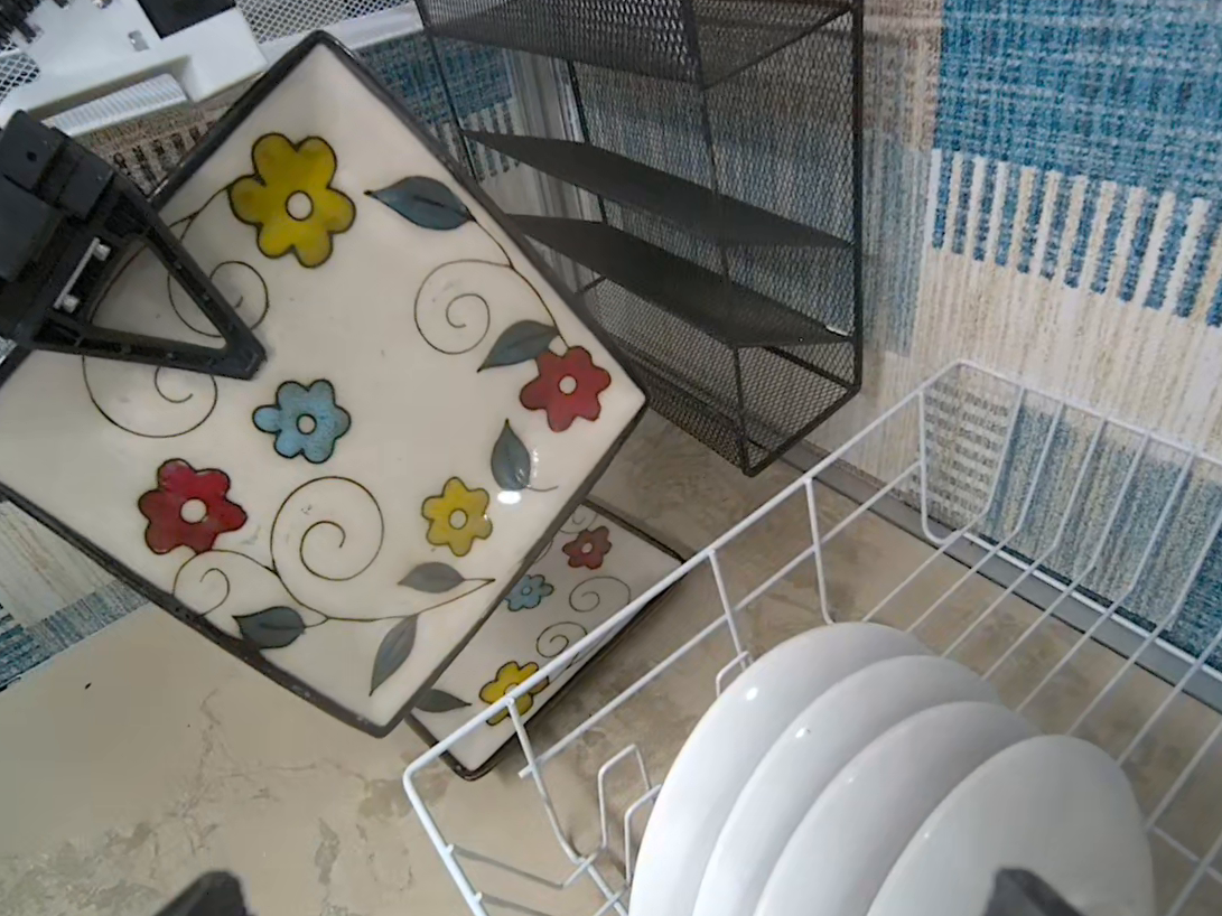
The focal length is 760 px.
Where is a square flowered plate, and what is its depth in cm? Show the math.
Position in the image: (326, 505)
Edges: (151, 597), (495, 214)
Size in pixels = √((495 − 151)² + (597 − 214)²) = 515 px
Real size ≈ 21.8 cm
Depth = focal length × real size ÷ size in pixels = 760 × 21.8 ÷ 515 = 32.2 cm
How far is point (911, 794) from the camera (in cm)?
25.2
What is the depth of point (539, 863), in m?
0.443
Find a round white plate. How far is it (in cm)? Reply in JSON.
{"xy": [789, 678], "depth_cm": 28.6}
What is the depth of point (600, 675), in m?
0.531
